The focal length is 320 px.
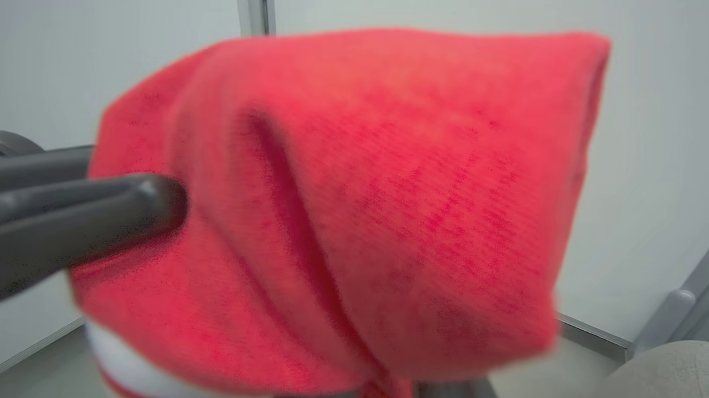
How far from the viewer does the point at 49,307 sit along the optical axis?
54.5cm

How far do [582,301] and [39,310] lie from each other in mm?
981

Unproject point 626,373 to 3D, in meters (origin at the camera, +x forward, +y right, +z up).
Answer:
(0.345, 0.321, -0.207)

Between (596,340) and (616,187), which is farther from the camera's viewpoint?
(596,340)

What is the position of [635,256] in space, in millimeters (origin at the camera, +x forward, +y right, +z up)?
(514, 490, -100)

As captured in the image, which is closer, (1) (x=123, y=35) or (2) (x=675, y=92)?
(2) (x=675, y=92)

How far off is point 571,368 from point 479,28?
0.675m

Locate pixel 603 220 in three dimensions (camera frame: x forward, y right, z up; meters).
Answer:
(0.523, 0.434, -0.038)

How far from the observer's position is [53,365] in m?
0.592

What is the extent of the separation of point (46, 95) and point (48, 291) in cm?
32.2

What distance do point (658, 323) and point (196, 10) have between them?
1.010m

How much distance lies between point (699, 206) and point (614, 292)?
0.207 m

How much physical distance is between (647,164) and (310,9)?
0.687m

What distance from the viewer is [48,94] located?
17.91 inches

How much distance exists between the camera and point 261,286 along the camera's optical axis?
5.6cm

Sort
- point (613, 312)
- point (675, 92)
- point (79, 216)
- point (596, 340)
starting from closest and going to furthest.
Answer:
1. point (79, 216)
2. point (675, 92)
3. point (613, 312)
4. point (596, 340)

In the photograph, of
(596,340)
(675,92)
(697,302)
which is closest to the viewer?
(675,92)

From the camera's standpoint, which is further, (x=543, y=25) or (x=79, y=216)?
(x=543, y=25)

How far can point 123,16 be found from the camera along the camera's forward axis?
1.629 feet

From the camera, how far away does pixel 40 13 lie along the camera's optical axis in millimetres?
419

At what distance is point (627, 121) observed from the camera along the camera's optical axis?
1.481 ft

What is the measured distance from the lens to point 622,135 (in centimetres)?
46.2

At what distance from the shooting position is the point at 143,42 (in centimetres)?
53.3
